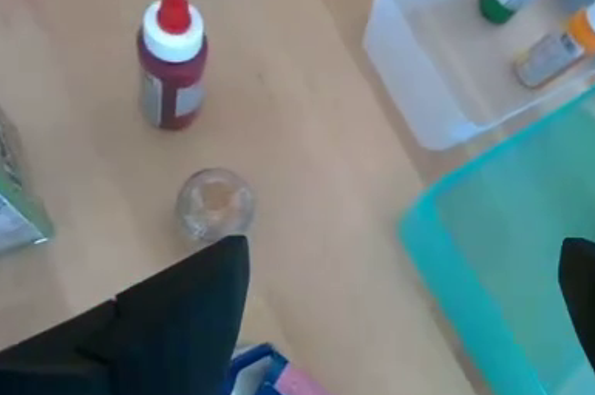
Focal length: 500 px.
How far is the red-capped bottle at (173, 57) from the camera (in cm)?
23.9
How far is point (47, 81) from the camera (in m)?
0.30
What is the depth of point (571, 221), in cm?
41.3
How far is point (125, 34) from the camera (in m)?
0.33
